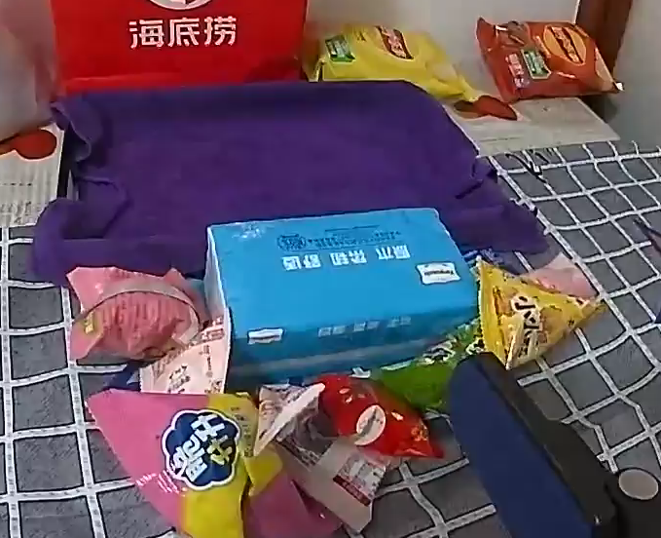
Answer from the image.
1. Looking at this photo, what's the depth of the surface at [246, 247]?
13.8 in
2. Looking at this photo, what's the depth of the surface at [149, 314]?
12.5 in
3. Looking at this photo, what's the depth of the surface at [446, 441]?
13.6 in
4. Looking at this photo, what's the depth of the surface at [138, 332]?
12.4 in
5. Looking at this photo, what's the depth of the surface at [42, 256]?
14.4 in
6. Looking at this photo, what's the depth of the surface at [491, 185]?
18.4 in
